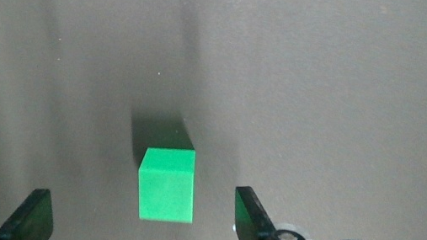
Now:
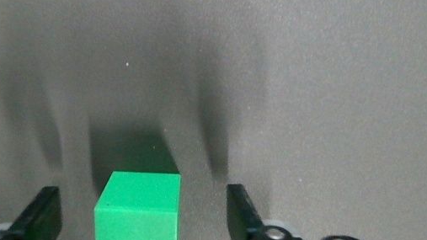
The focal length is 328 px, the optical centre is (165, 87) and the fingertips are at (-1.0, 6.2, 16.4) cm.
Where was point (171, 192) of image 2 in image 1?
[189, 161]
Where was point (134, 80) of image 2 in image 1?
[163, 84]
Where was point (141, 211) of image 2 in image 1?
[168, 172]
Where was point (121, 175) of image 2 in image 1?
[154, 150]
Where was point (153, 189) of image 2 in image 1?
[177, 159]
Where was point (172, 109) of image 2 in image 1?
[189, 105]
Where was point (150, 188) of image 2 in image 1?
[174, 158]
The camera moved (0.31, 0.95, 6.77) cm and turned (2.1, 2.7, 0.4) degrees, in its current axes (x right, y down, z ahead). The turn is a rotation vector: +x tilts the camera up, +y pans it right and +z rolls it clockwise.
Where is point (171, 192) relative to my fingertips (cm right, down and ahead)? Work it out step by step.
Same point in image 1: (189, 161)
Lens distortion: small
Without the rotation = (189, 161) rotated by (-2.1, -2.7, -0.4) degrees = (174, 173)
Shift in y = 173 - 192 = -19 px
Pixels from centre = 173 - 87 = 86 px
Depth = (focal length * move down - pixels from centre * move ahead) / shift = (328 * 0.95 - 86 * 6.77) / (-19) = (311.6 - 582.22) / (-19) = -270.62 / (-19) = 14.2 cm
Right of the camera = (x - centre x) * depth / focal length = (171 - 165) * 14.2 / 328 = 0.3 cm
Down from the camera = (y - centre y) * depth / focal length = (192 - 87) * 14.2 / 328 = 4.5 cm
From the fingertips = (right, down, depth) - fingertips = (0.3, 4.5, 14.2) - (-1.0, 6.2, 16.4) = (1.3, -1.7, -2.2) cm
Between the fingers? maybe
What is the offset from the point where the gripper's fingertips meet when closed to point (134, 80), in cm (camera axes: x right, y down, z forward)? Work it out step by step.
Same point in image 1: (163, 84)
Lens distortion: small
Without the rotation = (163, 84) rotated by (-2.1, -2.7, -0.4) degrees = (148, 96)
Shift in y = 96 - 80 = 16 px
Pixels from centre = 96 - 87 = 9 px
Depth = (focal length * move down - pixels from centre * move ahead) / shift = (328 * 0.95 - 9 * 6.77) / 16 = (311.6 - 60.93) / 16 = 250.67 / 16 = 15.7 cm
Right of the camera = (x - centre x) * depth / focal length = (134 - 165) * 15.7 / 328 = -1.5 cm
Down from the camera = (y - centre y) * depth / focal length = (80 - 87) * 15.7 / 328 = -0.3 cm
From the fingertips = (right, down, depth) - fingertips = (-1.5, -0.3, 15.7) - (-1.0, 6.2, 16.4) = (-0.5, -6.5, -0.7) cm
Between the fingers? no
